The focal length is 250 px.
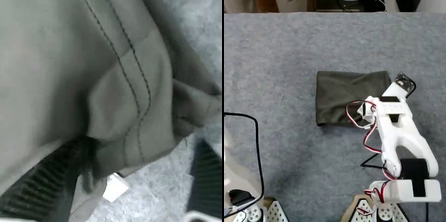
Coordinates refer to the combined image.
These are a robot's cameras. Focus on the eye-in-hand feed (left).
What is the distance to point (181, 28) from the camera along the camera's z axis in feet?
0.340

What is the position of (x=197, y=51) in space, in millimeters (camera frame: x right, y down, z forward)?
(36, -25, 105)

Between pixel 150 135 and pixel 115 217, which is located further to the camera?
pixel 115 217

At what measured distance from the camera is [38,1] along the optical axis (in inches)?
4.16

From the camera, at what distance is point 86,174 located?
0.413 ft

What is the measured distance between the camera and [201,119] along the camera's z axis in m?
0.107

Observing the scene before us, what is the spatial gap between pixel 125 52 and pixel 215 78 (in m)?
0.040

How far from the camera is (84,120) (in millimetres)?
125

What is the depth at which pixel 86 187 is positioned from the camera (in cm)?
12.9

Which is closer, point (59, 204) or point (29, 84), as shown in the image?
point (59, 204)

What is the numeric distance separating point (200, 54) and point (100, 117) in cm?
5.2

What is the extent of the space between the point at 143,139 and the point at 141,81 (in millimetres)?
26

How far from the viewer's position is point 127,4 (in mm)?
99

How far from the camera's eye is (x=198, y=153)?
0.108m

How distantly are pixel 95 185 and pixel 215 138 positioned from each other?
63mm

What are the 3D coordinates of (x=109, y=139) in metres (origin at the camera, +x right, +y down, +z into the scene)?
(-0.001, 0.014, 0.119)

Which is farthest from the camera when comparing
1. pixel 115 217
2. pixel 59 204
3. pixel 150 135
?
pixel 115 217
